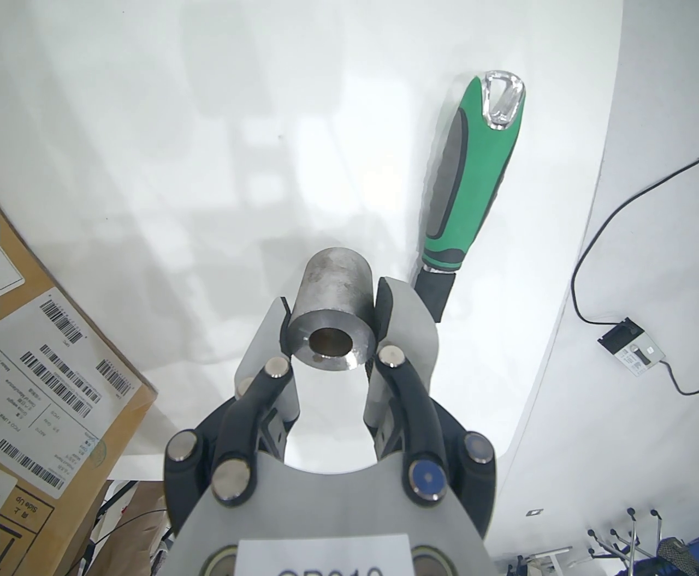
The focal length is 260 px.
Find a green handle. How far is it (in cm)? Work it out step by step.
Position in the image: (477, 150)
Endpoints: (440, 165), (499, 183)
Size in the image = sqrt((499 - 440)^2 + (183 - 165)^2) = 62 px
Actual size ≈ 2.7 cm
Depth = focal length * actual size / size in the image = 260 * 2.7 / 62 = 11.3 cm
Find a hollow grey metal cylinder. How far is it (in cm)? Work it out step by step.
Position in the image: (331, 324)
Endpoints: (292, 311), (373, 307)
Size in the image = sqrt((373 - 292)^2 + (311 - 307)^2) = 81 px
Actual size ≈ 3.3 cm
Depth = focal length * actual size / size in the image = 260 * 3.3 / 81 = 10.6 cm
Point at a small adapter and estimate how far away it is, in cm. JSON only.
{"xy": [627, 341], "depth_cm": 89.8}
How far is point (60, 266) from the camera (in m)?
0.164
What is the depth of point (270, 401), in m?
0.077
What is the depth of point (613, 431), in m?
1.267
